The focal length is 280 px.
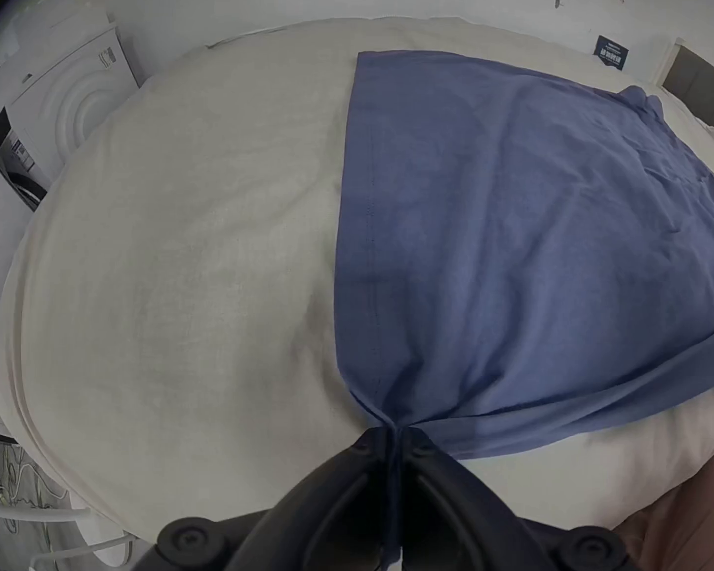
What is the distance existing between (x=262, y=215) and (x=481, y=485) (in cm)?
18.9

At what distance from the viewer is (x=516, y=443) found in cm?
10.2

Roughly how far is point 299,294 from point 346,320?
0.03 meters

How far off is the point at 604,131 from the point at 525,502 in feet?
1.26

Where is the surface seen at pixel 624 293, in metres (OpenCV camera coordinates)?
(0.171, 0.000, 0.124)

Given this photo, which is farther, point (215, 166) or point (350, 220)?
point (215, 166)

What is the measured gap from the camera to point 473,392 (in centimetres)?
11.4

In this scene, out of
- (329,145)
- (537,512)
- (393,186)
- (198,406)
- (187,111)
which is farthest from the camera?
(187,111)

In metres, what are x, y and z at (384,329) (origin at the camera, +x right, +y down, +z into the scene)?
(0.013, 0.021, 0.131)

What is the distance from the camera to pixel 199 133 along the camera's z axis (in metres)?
0.27

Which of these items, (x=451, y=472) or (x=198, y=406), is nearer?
(x=451, y=472)

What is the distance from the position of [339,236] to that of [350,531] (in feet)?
0.46

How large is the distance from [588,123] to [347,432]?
388 millimetres

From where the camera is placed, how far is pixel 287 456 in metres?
0.12

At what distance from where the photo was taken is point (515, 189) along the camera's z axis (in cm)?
16.3

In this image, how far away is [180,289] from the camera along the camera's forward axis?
0.16m

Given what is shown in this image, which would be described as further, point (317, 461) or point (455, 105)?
point (455, 105)

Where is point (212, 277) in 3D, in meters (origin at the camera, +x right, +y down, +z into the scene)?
(-0.091, -0.007, 0.164)

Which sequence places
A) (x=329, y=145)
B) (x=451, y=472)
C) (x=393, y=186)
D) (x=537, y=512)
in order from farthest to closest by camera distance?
(x=329, y=145), (x=393, y=186), (x=537, y=512), (x=451, y=472)

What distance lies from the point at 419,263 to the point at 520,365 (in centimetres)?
7.4

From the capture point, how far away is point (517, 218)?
15.2 cm

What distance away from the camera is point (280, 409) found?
0.13 m

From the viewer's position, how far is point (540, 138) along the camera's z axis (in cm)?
19.1
